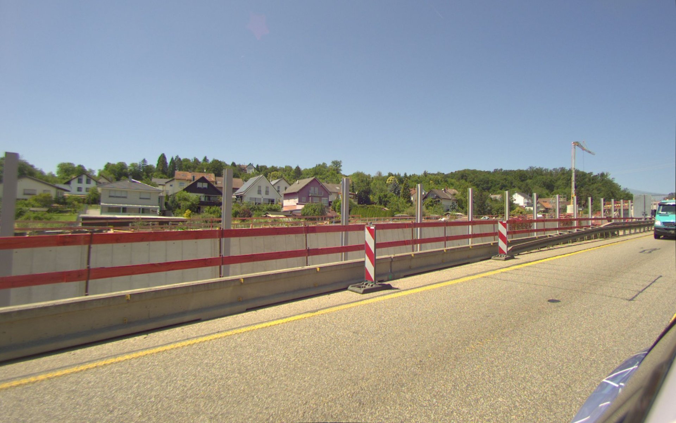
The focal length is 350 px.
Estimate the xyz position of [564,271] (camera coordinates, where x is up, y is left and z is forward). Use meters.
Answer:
(-1.53, -5.76, 8.70)

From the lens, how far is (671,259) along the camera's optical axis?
10.9m

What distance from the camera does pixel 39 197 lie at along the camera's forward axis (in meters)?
77.2

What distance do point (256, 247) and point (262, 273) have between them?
2.51 meters

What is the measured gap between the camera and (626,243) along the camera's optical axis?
16672 millimetres

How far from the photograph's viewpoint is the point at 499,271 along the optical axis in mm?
8633

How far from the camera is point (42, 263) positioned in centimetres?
2459

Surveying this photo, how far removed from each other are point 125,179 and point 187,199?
39.5 ft

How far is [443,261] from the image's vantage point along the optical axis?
9.29 metres

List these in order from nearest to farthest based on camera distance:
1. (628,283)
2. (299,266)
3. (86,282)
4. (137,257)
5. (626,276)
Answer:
(628,283), (626,276), (86,282), (137,257), (299,266)

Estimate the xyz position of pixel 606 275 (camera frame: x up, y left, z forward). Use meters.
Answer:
(-1.53, -6.39, 8.16)

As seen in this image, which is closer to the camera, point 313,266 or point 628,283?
point 628,283

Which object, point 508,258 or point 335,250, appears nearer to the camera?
point 335,250

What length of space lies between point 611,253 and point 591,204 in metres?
29.9

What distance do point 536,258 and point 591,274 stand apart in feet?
8.39

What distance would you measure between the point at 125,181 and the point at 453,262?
247 ft

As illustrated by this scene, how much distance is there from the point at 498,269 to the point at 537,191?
2180 centimetres

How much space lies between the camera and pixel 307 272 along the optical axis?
38.0 meters

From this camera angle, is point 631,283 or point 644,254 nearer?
point 631,283

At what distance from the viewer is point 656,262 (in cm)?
1039

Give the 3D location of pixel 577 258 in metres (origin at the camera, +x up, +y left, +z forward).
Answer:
(-1.56, -7.69, 11.00)

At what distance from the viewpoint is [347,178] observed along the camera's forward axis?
46.5ft

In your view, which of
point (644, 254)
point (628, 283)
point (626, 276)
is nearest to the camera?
point (628, 283)
